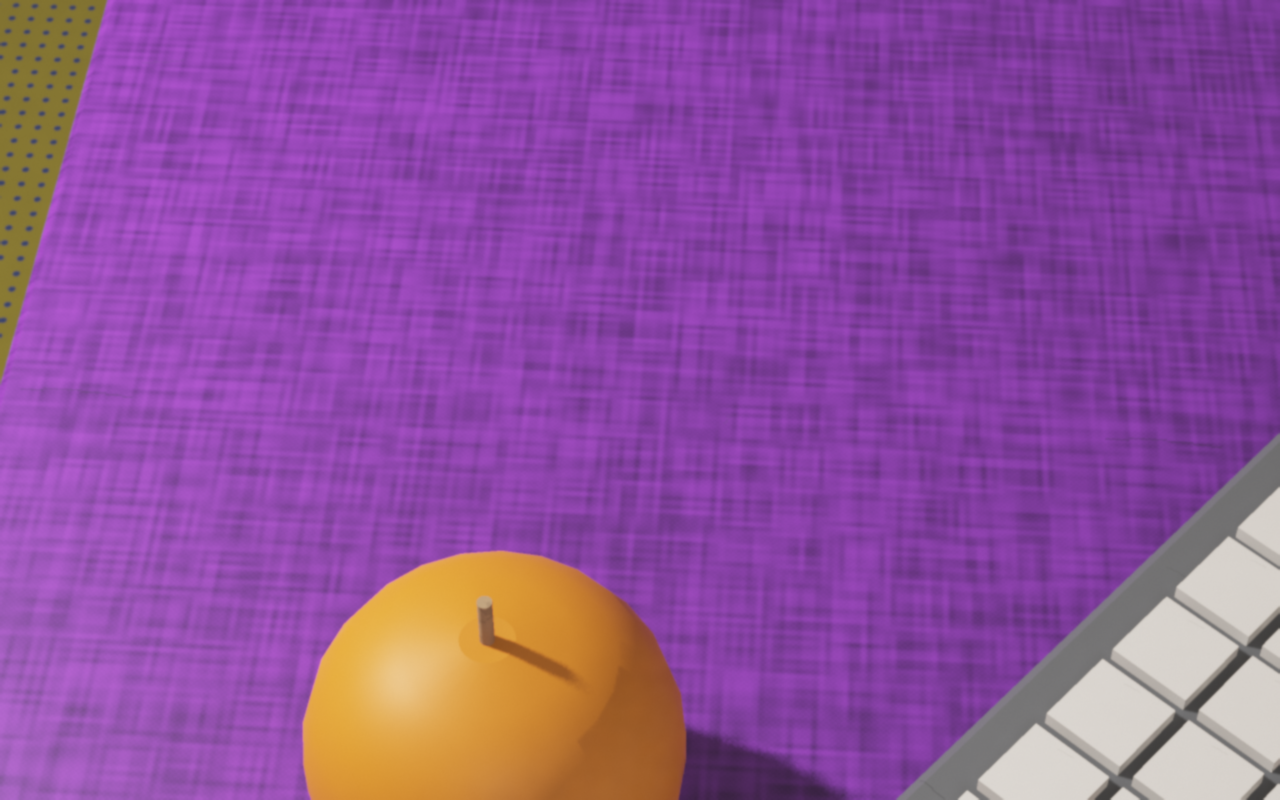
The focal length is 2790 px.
Is it the case that the point at <526, 660> is closer to the camera than the point at <731, 663>?

Yes.

What depth does the camera see the point at <622, 767> at? Reply in plain English.

The range from the camera to the point at <622, 767> is 44.9 cm.

is the point at <479, 299> more distant from the lens than the point at <913, 799>

Yes.

Could you work out the distance between the point at <526, 660> and the point at <658, 610>? Reply in plain English.

The distance of the point at <526, 660> from the point at <658, 610> is about 8.2 cm.

100 cm — is the point at <658, 610> closer than that to the camera?

Yes.

Let me know the depth of the point at <1161, 726>. Reply in plain English.

The photo places the point at <1161, 726> at a depth of 49.0 cm.

